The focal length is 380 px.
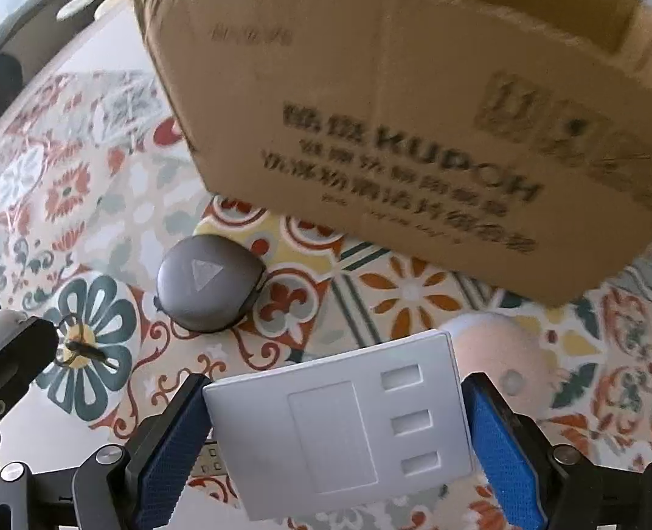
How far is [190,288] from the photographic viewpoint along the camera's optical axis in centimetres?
18.2

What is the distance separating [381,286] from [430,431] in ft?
0.380

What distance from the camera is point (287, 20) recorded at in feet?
0.330

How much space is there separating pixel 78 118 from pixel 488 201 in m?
0.366

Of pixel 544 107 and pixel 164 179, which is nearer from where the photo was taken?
pixel 544 107

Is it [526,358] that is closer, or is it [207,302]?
[526,358]

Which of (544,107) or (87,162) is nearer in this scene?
(544,107)

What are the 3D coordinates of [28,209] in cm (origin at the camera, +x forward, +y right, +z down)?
(24.8, -25.9, -5.2)

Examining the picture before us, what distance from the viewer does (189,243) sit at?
0.193 m

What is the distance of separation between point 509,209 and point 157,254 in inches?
7.94

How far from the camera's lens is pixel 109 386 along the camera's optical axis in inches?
7.40

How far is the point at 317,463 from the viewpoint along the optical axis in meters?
0.100

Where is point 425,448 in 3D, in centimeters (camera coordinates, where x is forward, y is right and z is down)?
(9.9, 2.9, 5.4)

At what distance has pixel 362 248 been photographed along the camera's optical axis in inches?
8.63

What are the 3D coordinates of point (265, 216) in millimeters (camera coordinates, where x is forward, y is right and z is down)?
(231, -38, -30)

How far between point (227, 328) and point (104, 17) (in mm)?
531

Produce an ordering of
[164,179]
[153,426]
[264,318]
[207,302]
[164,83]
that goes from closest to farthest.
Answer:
[153,426], [164,83], [207,302], [264,318], [164,179]

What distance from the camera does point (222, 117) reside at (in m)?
0.157

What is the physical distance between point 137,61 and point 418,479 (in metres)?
0.431

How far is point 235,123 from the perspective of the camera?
15.8 cm

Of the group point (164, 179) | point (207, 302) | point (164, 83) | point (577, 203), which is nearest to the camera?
point (577, 203)

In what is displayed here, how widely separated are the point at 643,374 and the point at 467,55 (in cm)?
23.3

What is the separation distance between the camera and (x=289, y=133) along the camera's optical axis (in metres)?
0.152
